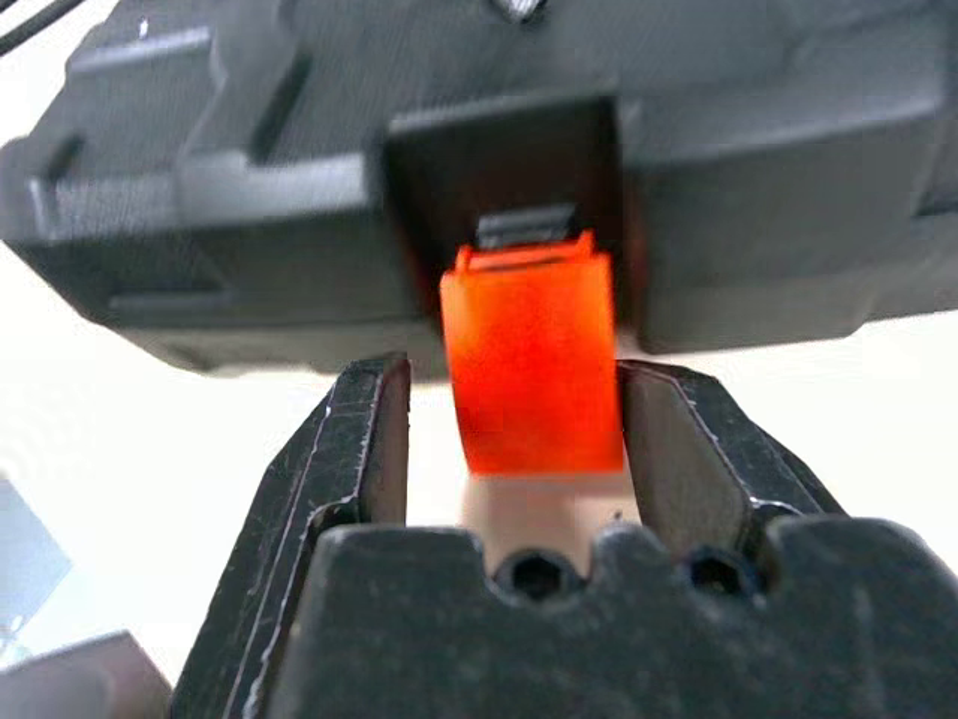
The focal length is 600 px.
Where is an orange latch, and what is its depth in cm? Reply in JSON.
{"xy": [527, 310], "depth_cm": 9.5}
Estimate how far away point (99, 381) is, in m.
0.176
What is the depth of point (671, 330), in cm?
10.4
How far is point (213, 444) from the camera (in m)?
0.151
